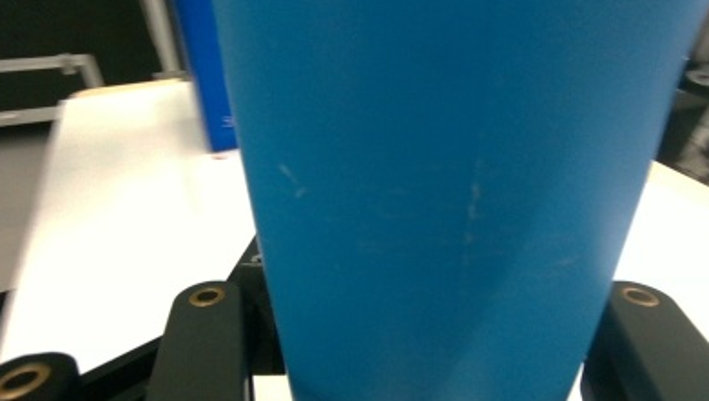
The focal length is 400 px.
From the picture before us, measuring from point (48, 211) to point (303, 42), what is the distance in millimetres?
360

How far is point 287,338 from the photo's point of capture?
2.57 inches

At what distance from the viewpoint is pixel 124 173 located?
35.7 centimetres

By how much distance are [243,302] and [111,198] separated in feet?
1.009

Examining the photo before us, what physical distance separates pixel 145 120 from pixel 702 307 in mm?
526

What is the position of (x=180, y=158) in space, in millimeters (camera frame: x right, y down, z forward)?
(-166, -40, 381)

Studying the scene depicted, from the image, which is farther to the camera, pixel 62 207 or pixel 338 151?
pixel 62 207

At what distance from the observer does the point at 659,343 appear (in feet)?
0.198

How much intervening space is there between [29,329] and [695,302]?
1.339 ft

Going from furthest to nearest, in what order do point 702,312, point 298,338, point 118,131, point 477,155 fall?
point 118,131 > point 702,312 > point 298,338 > point 477,155

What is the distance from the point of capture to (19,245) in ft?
4.074

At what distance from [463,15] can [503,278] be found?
0.031 metres

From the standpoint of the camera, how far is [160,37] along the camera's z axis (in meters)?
1.808

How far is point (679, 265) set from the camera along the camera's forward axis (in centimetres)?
27.8

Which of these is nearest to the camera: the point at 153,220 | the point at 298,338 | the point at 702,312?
the point at 298,338

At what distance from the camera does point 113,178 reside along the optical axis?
34.9 centimetres

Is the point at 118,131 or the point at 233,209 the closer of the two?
the point at 233,209

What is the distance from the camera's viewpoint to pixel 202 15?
1.057ft

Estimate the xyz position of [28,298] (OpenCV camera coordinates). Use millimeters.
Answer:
(-199, 60, 243)

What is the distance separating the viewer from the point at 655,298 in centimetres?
7.2

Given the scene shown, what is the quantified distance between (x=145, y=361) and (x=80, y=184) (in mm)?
339

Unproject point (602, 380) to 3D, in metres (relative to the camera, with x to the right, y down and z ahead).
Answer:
(0.045, 0.032, 0.069)

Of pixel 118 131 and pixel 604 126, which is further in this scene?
pixel 118 131
